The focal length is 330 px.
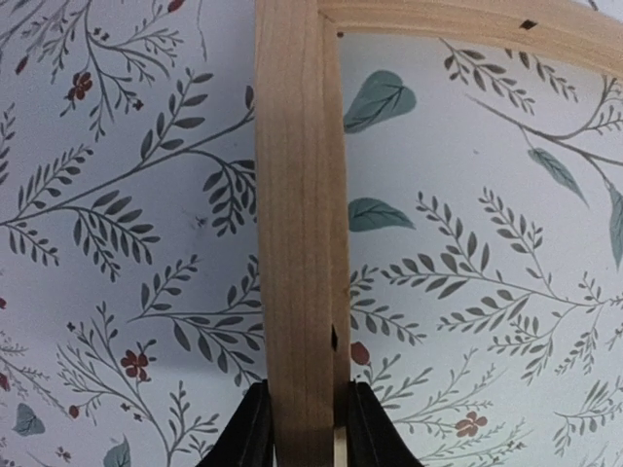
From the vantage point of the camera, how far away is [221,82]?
106mm

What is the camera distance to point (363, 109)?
0.107m

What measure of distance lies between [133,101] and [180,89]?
0.019 metres

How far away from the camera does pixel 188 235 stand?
10.8cm

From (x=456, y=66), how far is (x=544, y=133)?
46 millimetres

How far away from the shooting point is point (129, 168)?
4.20 inches

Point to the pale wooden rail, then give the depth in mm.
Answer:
(297, 243), 83 mm

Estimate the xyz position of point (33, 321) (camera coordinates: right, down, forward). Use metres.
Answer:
(-0.123, 0.041, 0.109)

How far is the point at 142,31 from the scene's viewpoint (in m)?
0.104

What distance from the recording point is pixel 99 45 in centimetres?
10.4

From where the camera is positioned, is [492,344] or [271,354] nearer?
[271,354]

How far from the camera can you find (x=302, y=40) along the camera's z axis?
0.081m

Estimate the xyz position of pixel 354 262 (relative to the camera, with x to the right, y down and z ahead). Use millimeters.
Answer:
(15, 11, 109)

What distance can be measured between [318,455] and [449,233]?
8.5 cm

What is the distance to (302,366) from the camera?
0.275 ft

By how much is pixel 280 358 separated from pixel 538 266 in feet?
0.340

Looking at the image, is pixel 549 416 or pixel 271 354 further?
pixel 549 416
